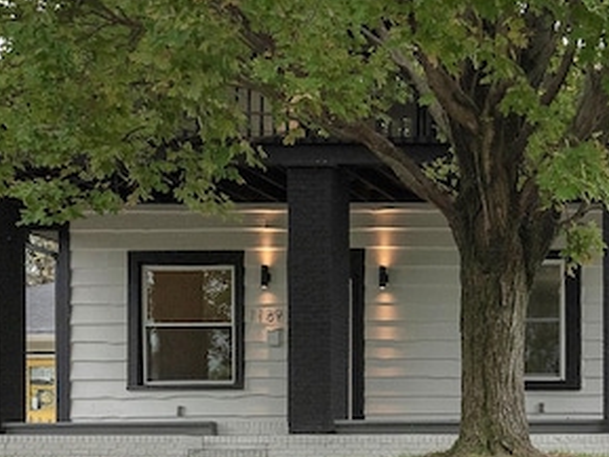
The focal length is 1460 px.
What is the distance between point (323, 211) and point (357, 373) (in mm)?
2945

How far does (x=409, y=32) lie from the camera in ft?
31.7

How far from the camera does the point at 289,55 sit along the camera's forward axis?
9.93 metres

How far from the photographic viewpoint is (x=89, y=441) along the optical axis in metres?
15.6

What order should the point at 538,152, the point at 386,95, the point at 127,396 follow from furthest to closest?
the point at 127,396, the point at 386,95, the point at 538,152

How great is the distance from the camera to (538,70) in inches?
443

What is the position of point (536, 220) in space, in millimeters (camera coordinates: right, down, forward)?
(1873, -68, 11926)

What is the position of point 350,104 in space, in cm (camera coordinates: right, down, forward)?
(33, -89, 1050)

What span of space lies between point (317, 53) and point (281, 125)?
7.53ft

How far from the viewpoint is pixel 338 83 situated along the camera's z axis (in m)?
9.94

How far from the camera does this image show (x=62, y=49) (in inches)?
411

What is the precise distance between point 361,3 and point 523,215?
2.81m

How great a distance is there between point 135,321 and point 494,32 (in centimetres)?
835

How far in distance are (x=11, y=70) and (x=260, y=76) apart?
7.25 ft

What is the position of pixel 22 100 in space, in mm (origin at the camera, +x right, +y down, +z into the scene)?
(-2194, -999, 11283)

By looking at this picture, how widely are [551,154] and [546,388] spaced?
24.5 feet

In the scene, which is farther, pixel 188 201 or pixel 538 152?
pixel 188 201

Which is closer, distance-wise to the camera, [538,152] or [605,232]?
[538,152]

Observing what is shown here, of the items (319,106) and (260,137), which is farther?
(260,137)

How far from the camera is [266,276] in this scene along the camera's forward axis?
57.8ft

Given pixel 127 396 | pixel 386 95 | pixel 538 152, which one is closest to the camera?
pixel 538 152

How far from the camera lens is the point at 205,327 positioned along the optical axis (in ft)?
58.4

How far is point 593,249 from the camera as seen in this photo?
42.2 ft
